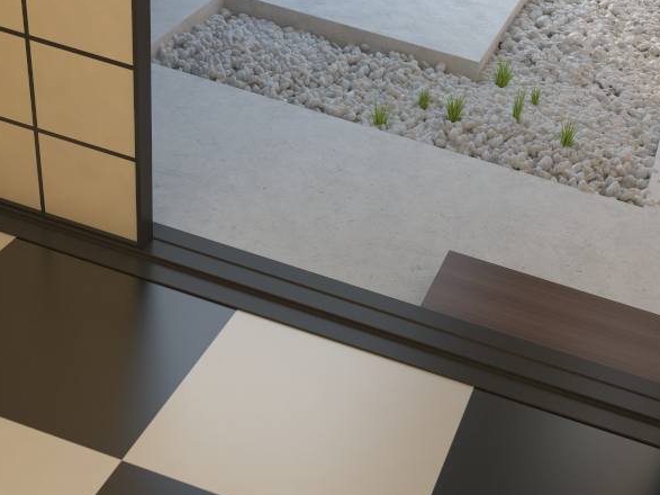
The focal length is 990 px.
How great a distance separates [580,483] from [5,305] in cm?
150

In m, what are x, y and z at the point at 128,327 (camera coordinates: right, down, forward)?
(-0.51, 0.21, 2.57)

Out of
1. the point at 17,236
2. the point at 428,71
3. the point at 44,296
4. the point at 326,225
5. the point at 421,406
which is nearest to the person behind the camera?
the point at 421,406

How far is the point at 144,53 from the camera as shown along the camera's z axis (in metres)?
2.51

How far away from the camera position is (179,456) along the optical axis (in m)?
2.23

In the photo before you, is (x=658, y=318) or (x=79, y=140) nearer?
(x=79, y=140)

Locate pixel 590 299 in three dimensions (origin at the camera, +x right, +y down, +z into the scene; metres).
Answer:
(0.78, 0.16, 2.93)

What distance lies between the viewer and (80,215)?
9.34 ft

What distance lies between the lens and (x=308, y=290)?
2743 mm

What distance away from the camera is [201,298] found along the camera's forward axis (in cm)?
269

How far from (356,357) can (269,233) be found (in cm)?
77

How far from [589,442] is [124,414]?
3.68 ft

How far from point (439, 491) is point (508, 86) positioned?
2496 millimetres

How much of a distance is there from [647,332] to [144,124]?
4.97 feet

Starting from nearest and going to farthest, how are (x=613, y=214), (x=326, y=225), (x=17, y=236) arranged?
(x=17, y=236) < (x=326, y=225) < (x=613, y=214)

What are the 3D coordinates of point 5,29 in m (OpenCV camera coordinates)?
(-0.80, -0.54, 2.61)

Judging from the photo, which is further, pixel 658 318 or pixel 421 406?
pixel 658 318

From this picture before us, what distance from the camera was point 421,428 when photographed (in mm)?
2376

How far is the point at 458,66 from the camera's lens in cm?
436

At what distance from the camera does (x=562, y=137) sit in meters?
3.93

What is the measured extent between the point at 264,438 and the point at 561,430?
738mm

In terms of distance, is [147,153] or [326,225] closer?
[147,153]

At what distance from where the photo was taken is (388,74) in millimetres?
4241
